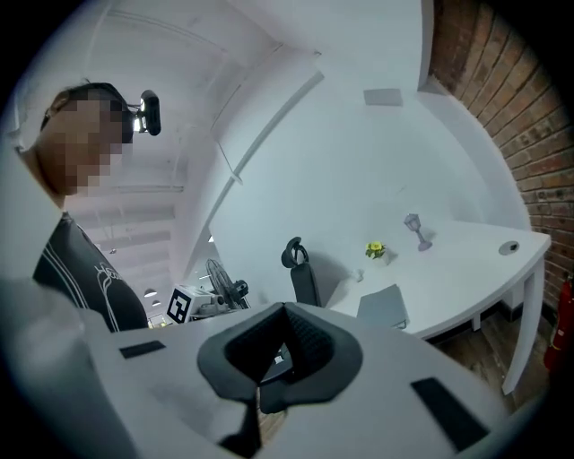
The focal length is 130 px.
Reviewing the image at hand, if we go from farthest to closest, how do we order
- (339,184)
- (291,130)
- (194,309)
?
(291,130) > (339,184) > (194,309)

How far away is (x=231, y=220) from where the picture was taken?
4.873 feet

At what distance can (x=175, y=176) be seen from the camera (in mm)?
1865

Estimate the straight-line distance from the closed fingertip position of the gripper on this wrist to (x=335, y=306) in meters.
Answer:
0.582

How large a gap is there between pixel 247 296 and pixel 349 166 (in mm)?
1640

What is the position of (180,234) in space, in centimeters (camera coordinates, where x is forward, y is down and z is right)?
(271.4, 8.3, -251.7)

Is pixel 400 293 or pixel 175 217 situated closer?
pixel 400 293

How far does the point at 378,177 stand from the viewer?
2.181 ft

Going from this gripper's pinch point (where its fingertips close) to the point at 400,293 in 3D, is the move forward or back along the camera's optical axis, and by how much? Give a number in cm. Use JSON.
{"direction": "forward", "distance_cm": 23.5}

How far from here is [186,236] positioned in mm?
2420

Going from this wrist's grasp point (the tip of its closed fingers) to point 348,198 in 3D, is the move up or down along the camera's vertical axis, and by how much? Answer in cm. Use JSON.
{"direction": "up", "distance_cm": 25.2}

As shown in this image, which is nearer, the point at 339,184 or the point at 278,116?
the point at 339,184

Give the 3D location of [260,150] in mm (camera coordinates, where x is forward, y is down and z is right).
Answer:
(1134, -749, -250)

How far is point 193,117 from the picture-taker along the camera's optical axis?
1283 mm

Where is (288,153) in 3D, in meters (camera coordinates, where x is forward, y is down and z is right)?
(0.978, -0.606, 0.006)

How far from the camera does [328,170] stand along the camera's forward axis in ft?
2.706

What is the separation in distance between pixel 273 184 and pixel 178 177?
2.272 meters

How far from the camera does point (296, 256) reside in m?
0.861

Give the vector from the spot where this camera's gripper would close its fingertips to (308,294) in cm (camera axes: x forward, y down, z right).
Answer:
(52.7, 26.4, 10.9)

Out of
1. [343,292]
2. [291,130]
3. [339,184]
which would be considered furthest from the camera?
[291,130]

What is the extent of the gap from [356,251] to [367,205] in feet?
0.935

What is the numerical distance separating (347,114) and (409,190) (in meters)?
0.623

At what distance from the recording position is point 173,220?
2907mm

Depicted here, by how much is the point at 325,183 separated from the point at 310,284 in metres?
0.635

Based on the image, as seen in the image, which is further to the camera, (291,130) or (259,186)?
(259,186)

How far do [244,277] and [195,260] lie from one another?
6.414 feet

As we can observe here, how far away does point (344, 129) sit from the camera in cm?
72.0
